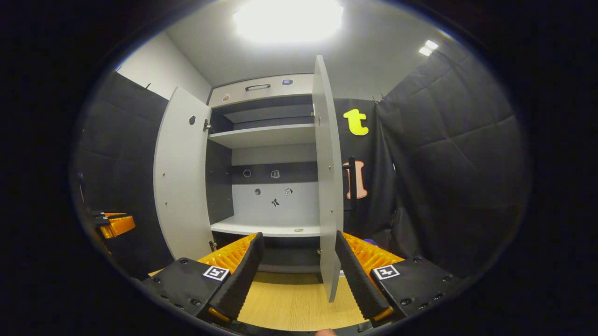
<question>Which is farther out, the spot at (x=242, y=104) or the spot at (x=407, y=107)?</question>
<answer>The more distant is the spot at (x=407, y=107).</answer>
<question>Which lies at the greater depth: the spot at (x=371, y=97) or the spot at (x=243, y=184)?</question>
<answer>Looks like the spot at (x=371, y=97).</answer>
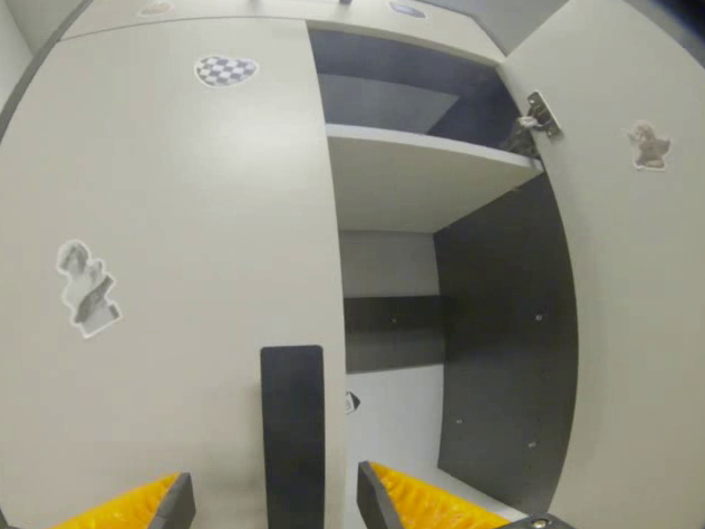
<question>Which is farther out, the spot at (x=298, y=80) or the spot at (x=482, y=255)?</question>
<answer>The more distant is the spot at (x=482, y=255).</answer>
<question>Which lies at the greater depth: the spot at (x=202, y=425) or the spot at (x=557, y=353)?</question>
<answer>Looks like the spot at (x=557, y=353).</answer>
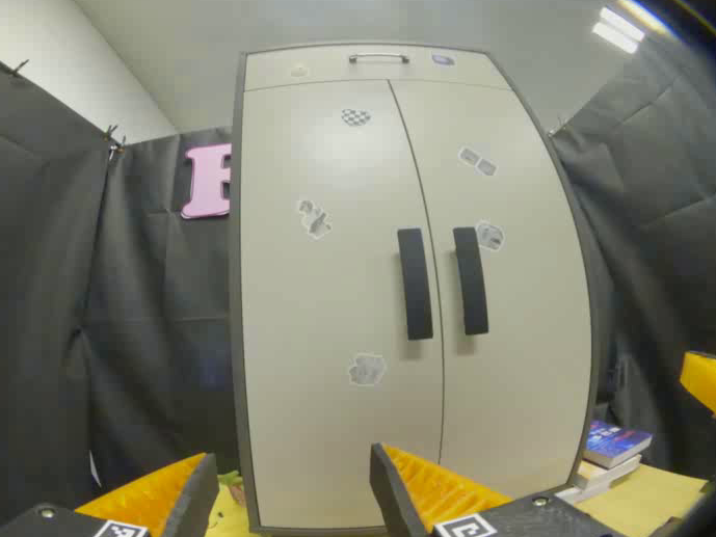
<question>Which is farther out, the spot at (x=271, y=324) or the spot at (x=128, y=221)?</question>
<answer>The more distant is the spot at (x=128, y=221).</answer>
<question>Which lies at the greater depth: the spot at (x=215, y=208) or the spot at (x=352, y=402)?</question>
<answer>Looks like the spot at (x=215, y=208).</answer>
